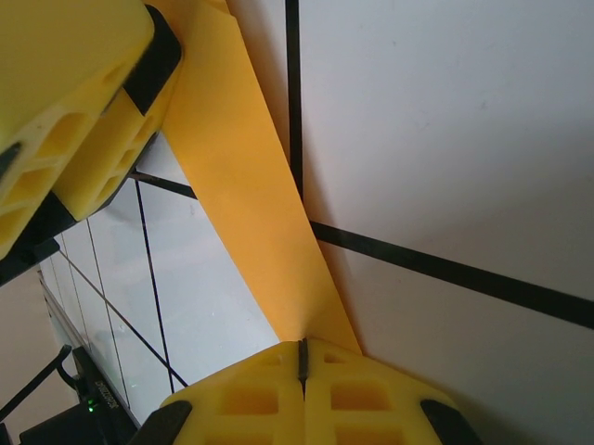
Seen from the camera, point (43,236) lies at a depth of 4 inches.
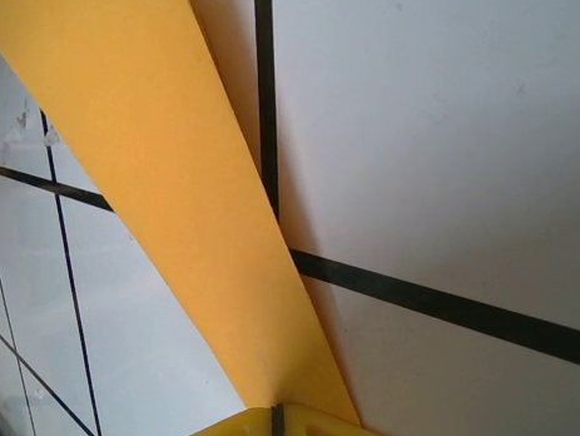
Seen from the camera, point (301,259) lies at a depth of 3 inches.
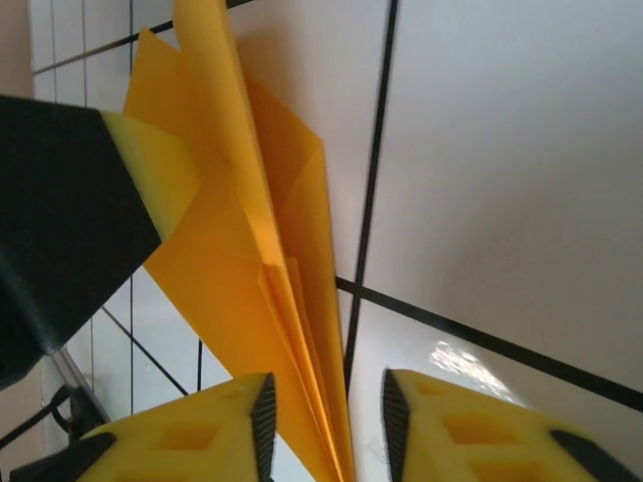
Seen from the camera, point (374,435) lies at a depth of 5 inches.
